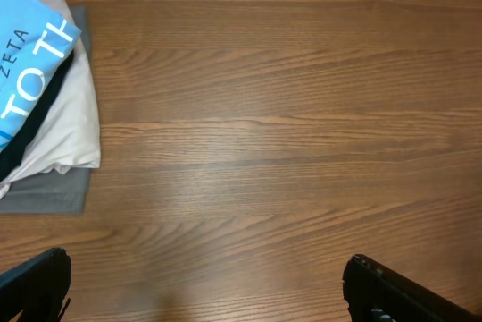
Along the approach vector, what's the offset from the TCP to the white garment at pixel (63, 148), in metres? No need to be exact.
Approximately 0.28 m.

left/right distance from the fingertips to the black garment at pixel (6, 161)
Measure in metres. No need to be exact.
It comes to 0.25 m to the left.

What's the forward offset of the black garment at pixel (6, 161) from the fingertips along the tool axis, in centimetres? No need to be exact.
Approximately 25 cm.

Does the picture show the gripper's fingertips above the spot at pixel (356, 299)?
Yes.

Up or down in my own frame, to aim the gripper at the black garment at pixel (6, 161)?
Move down.

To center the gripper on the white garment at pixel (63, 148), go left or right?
For the white garment at pixel (63, 148), it's left.

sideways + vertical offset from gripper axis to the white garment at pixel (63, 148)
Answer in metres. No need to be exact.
You'd move 0.19 m to the left and 0.08 m down.

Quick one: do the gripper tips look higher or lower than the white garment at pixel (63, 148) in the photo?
In the photo, the gripper tips appear lower than the white garment at pixel (63, 148).

